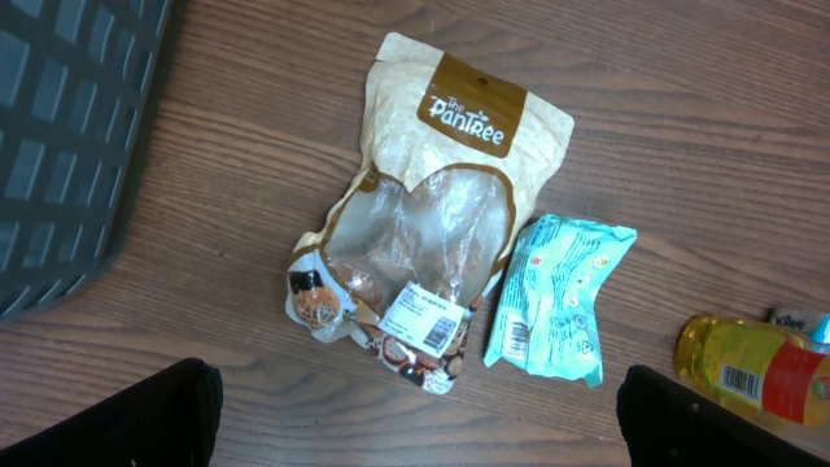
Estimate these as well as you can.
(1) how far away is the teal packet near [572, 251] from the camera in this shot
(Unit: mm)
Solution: 287
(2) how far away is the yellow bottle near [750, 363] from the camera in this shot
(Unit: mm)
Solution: 270
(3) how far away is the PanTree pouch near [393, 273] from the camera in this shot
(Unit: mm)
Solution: 277
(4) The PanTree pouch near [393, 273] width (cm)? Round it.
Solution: 12
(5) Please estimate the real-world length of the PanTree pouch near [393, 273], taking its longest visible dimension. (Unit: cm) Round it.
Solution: 21
